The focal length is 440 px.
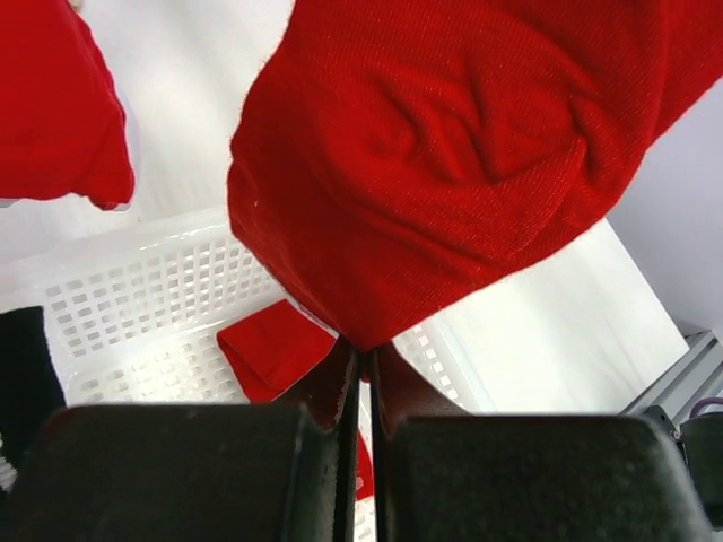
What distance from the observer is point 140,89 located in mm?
406

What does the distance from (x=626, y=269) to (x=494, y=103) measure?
0.634 metres

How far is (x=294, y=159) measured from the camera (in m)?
0.093

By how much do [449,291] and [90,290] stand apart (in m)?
0.227

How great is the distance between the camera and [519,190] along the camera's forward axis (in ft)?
0.279

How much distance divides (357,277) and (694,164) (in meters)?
0.674

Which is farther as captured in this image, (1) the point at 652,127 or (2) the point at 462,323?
(2) the point at 462,323

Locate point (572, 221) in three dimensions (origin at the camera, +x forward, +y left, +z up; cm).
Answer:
(9.2, -4.3, 1.1)

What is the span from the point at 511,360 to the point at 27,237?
438 millimetres

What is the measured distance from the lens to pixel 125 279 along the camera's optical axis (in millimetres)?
256

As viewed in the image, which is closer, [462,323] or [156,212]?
[156,212]

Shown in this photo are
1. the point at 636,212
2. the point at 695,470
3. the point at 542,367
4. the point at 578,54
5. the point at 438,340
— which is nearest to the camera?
the point at 578,54

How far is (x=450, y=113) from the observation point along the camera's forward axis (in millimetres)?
83

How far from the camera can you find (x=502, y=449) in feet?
0.105

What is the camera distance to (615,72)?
0.077 m

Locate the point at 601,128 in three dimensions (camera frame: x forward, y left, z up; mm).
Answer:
(81, -43, 27)

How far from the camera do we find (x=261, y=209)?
0.345 ft

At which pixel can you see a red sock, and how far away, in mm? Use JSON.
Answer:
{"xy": [452, 146], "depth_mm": 85}
